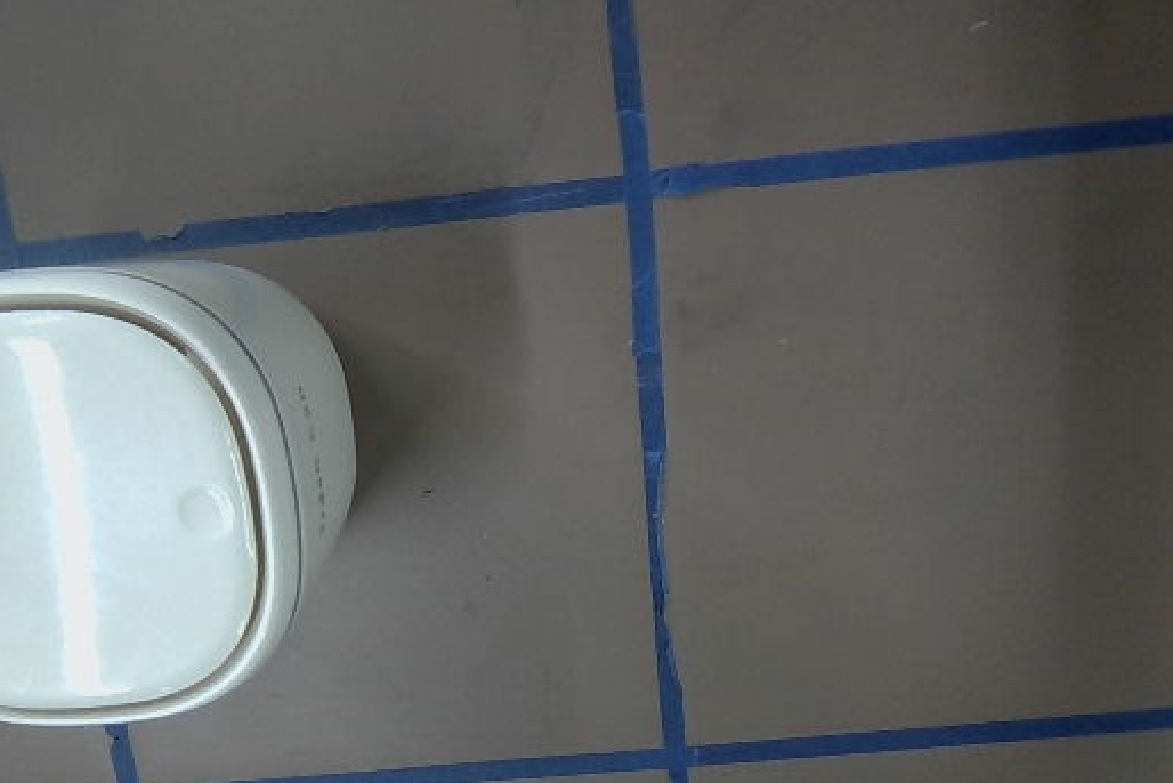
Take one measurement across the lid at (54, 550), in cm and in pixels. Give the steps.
Real size ≈ 10.9 cm
Endpoints: (21, 312), (77, 705)
Apparent size = √((77 − 21)² + (705 − 312)²) = 397 px
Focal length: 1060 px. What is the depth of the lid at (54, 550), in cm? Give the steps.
Distance = focal length × real size ÷ apparent size = 1060 × 10.9 ÷ 397 = 29.1 cm
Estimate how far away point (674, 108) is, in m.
0.378
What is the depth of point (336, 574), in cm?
43.5
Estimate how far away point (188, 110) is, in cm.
38.3
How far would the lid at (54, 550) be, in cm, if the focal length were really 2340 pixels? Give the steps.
Distance = focal length × real size ÷ apparent size = 2340 × 10.9 ÷ 397 = 64.2 cm
